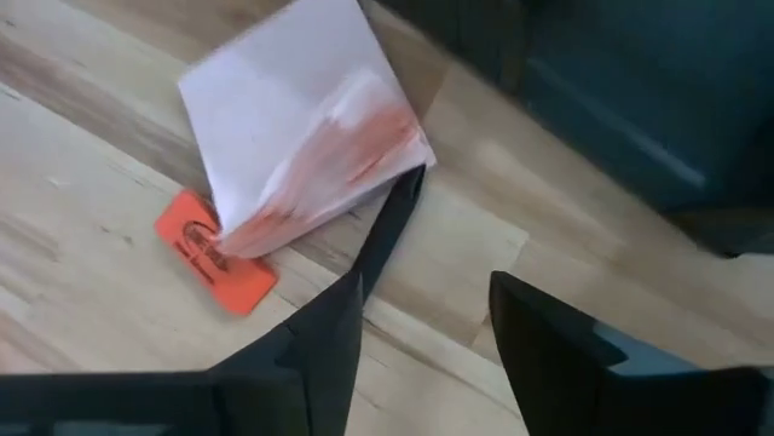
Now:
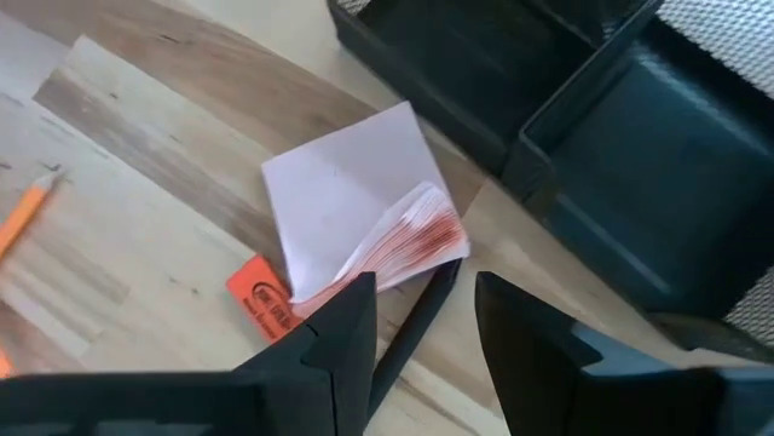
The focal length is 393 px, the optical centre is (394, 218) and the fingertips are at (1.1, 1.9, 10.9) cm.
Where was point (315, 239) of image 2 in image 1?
[239, 160]
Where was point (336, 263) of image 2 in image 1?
[264, 186]
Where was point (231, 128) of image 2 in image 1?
[139, 41]
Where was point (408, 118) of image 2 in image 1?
out of view
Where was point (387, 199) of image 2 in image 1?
[316, 99]
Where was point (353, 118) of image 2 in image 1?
[278, 3]
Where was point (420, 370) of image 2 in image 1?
[383, 306]
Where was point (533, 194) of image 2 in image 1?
[502, 66]
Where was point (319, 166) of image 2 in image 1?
[239, 72]
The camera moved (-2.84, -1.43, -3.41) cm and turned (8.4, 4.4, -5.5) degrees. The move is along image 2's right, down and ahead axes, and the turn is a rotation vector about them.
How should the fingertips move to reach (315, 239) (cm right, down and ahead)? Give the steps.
Match in image 1: (239, 160)
Lens distortion: small
Without the rotation = (239, 160) rotated by (-8.4, -4.4, 5.5) degrees = (209, 201)
Parallax in x = 209 - 315 = -106 px
Pixels from centre = 209 - 394 = -185 px
Depth = (focal length * move right - pixels from centre * move ahead) / parallax = (393 * (-2.84) - (-185) * (-3.41)) / (-106) = (-1116.12 - 630.85) / (-106) = -1746.97 / (-106) = 16.5 cm
Right of the camera = (x - centre x) * depth / focal length = (315 - 394) * 16.5 / 393 = -3.3 cm
Down from the camera = (y - centre y) * depth / focal length = (239 - 218) * 16.5 / 393 = 0.9 cm
From the fingertips = (right, down, depth) - fingertips = (-3.3, 0.9, 16.5) - (1.1, 1.9, 10.9) = (-4.4, -1.0, 5.6) cm
Between the fingers? no
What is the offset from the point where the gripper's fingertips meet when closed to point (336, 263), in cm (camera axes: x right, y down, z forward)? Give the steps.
Match in image 1: (264, 186)
Lens distortion: small
Without the rotation = (264, 186) rotated by (-8.4, -4.4, 5.5) degrees = (231, 229)
Parallax in x = 231 - 336 = -105 px
Pixels from centre = 231 - 394 = -163 px
Depth = (focal length * move right - pixels from centre * move ahead) / parallax = (393 * (-2.84) - (-163) * (-3.41)) / (-105) = (-1116.12 - 555.83) / (-105) = -1671.95 / (-105) = 15.9 cm
Right of the camera = (x - centre x) * depth / focal length = (336 - 394) * 15.9 / 393 = -2.3 cm
Down from the camera = (y - centre y) * depth / focal length = (263 - 218) * 15.9 / 393 = 1.8 cm
From the fingertips = (right, down, depth) - fingertips = (-2.3, 1.8, 15.9) - (1.1, 1.9, 10.9) = (-3.4, -0.1, 5.0) cm
Between the fingers? no
